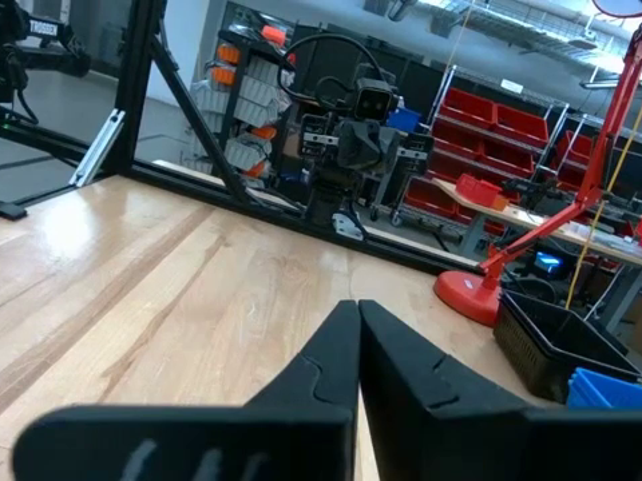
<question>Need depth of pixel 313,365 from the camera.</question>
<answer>The camera is 6.9 centimeters from pixel 313,365.</answer>
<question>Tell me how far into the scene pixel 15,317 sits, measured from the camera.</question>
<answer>It's about 33.4 centimeters away.</answer>
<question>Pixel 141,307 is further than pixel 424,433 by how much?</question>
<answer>Roughly 34.1 centimeters.</answer>
